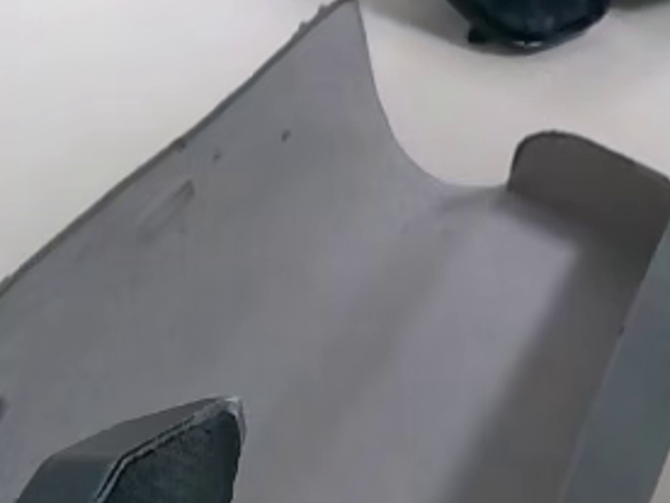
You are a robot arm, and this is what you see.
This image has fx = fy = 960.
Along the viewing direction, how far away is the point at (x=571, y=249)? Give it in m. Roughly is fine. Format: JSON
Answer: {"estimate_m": 0.23}
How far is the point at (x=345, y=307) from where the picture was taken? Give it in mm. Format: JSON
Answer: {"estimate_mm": 214}
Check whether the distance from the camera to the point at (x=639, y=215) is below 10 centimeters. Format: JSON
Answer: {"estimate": false}
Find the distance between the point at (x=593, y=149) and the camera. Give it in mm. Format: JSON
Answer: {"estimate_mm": 223}
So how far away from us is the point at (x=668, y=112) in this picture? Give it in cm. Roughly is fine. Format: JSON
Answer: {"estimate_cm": 27}
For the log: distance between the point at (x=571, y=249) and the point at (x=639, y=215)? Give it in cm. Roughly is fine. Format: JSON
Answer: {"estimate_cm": 2}
